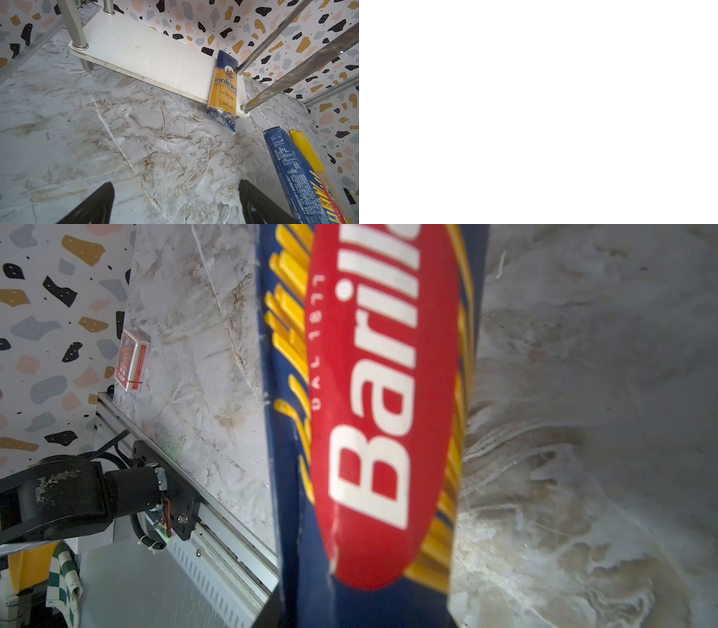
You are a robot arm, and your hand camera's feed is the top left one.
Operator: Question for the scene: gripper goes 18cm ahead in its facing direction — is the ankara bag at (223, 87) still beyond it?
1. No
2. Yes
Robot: 2
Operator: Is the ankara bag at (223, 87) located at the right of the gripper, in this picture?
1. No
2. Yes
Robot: 2
